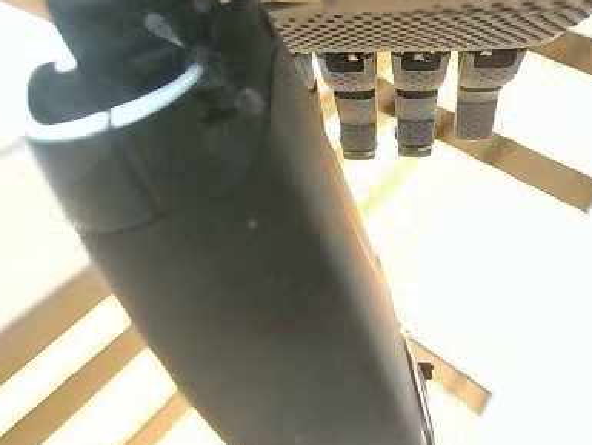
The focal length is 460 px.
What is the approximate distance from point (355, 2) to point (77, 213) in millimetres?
46

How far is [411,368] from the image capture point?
10.7 cm

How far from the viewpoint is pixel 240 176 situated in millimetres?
58

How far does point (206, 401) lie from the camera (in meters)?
0.081

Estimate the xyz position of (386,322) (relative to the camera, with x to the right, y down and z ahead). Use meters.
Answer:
(0.018, 0.020, 0.090)

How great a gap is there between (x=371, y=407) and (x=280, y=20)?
0.229 feet

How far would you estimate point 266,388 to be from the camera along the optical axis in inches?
3.09

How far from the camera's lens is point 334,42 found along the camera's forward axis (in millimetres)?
80

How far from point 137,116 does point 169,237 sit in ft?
0.051

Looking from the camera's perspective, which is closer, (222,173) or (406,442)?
(222,173)

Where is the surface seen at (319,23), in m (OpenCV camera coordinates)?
(0.004, -0.031, 0.072)

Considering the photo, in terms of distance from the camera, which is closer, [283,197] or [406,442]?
[283,197]

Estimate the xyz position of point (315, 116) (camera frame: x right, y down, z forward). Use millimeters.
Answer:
(3, -16, 70)

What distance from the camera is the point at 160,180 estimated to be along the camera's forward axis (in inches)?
2.29

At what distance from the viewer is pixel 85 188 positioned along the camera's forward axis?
6.1 cm

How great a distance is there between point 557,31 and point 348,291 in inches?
2.20

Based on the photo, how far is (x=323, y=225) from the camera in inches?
2.58

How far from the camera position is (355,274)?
7.6 centimetres

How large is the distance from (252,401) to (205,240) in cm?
3.3

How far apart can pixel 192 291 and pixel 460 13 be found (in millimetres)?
57
